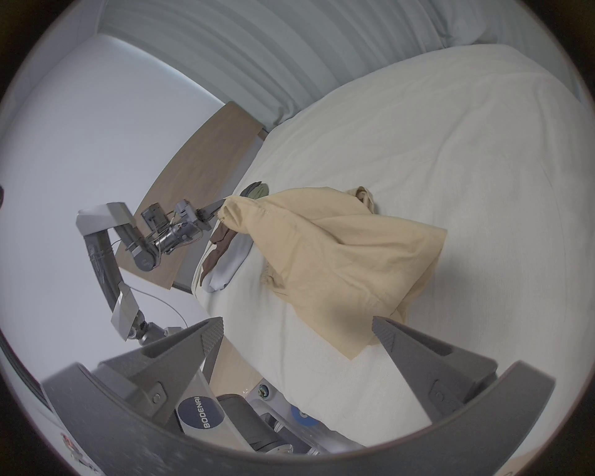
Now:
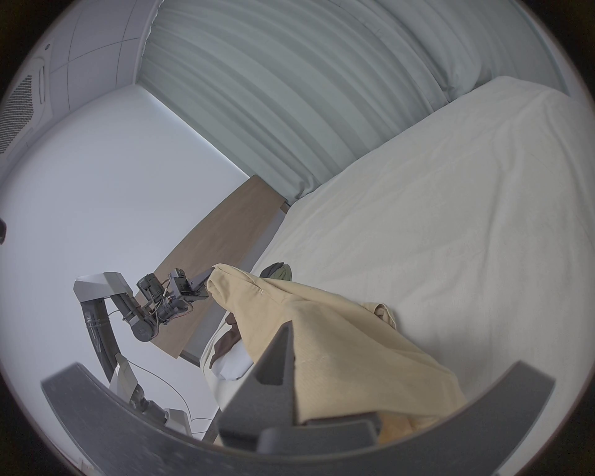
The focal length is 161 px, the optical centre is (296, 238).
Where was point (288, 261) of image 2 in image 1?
[266, 180]
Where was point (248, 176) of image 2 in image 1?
[223, 103]
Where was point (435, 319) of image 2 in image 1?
[385, 207]
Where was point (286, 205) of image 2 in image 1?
[264, 131]
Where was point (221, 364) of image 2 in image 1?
[209, 277]
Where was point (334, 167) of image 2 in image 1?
[316, 92]
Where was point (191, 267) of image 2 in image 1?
[172, 199]
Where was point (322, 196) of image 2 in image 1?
[301, 121]
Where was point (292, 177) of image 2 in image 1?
[271, 102]
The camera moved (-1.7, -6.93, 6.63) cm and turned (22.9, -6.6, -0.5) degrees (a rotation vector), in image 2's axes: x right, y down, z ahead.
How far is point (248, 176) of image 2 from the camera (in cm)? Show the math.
In image 1: (223, 103)
Lens distortion: too large to triangulate
Depth ≈ 147.7 cm
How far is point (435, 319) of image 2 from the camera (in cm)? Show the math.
In image 1: (385, 207)
Lens distortion: too large to triangulate
Depth ≈ 17.2 cm
